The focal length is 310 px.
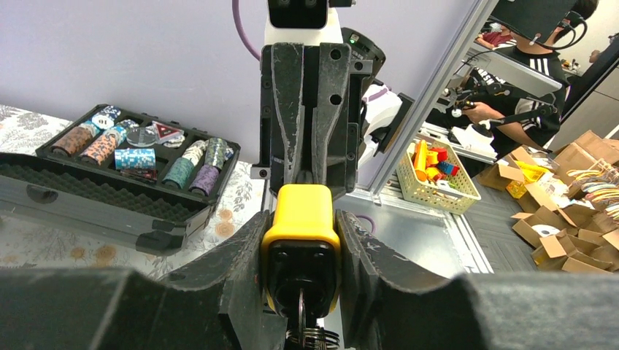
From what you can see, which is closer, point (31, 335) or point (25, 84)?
point (31, 335)

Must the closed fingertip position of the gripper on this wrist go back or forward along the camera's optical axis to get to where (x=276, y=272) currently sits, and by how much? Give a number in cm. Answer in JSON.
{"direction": "back", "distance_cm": 4.2}

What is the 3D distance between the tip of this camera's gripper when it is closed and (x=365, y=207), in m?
0.69

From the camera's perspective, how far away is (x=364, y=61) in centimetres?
22.2

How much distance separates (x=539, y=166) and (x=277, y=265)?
3.64m

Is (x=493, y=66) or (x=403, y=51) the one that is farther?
(x=493, y=66)

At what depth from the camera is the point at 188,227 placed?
16.19 inches

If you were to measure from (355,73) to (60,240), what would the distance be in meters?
0.55

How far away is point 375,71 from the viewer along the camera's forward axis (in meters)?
0.29

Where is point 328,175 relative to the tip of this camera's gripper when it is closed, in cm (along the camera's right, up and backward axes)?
(1.4, 2.1, -6.8)

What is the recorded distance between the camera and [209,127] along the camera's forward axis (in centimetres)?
77.2

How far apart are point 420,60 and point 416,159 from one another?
37.4cm

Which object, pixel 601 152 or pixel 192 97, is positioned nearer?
pixel 192 97

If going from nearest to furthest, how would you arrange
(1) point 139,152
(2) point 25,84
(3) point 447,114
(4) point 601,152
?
(1) point 139,152
(2) point 25,84
(3) point 447,114
(4) point 601,152

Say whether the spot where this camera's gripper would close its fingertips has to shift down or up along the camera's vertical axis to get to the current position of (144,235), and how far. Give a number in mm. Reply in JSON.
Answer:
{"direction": "down", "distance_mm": 51}

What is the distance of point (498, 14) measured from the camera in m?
0.69

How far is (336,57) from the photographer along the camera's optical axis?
20.4 centimetres

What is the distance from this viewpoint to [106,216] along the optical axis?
14.74 inches

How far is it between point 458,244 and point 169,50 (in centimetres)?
83.1

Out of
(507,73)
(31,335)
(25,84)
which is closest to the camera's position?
(31,335)

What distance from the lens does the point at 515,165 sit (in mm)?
2941

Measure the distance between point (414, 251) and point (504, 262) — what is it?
1.80 metres

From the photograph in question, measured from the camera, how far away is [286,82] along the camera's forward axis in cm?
19.8

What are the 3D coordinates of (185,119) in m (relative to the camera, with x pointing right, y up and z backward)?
(-0.303, 0.142, -0.758)

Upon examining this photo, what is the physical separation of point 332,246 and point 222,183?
566 mm

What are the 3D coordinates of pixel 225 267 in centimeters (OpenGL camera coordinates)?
(-2.2, -2.3, -8.0)

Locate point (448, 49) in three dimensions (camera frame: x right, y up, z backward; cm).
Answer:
(28.9, 27.2, -65.5)
